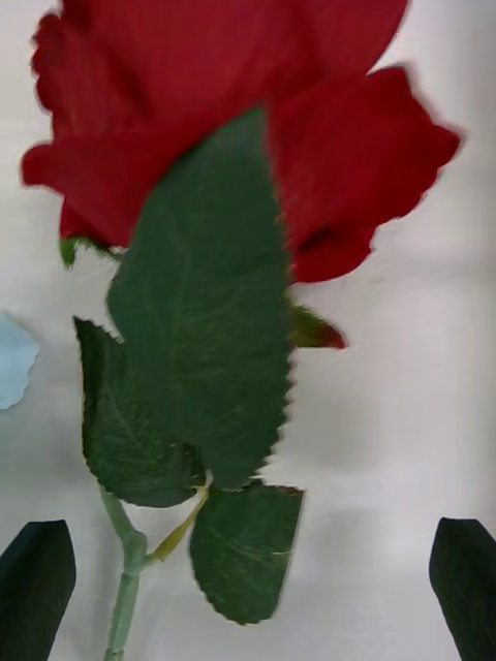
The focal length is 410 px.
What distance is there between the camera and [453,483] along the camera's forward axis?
12.5 cm

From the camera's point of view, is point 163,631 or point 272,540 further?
point 163,631

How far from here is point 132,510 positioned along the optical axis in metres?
0.13

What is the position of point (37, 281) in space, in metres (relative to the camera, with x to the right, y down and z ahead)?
(-0.063, -0.015, 0.124)

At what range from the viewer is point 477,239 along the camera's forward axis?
4.61 inches

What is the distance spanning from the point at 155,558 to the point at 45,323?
0.268ft

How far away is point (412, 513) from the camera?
126 millimetres

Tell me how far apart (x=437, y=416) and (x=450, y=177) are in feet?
0.23

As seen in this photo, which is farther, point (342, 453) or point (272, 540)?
point (342, 453)

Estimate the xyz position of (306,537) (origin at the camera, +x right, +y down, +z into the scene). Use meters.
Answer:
(0.020, 0.065, 0.128)

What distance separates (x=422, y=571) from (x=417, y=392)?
0.192 ft

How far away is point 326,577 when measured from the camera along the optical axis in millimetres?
129

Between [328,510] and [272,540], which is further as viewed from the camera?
[328,510]

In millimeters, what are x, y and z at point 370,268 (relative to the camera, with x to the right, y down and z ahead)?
(37, -19, 119)

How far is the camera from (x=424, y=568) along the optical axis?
0.13m

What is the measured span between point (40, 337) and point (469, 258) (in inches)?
5.16

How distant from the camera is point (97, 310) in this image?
0.12 m

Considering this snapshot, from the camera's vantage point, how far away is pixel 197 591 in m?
0.13

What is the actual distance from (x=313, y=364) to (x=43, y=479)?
0.09 meters

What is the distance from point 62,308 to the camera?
4.88 inches

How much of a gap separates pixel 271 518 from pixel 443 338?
7.6 centimetres
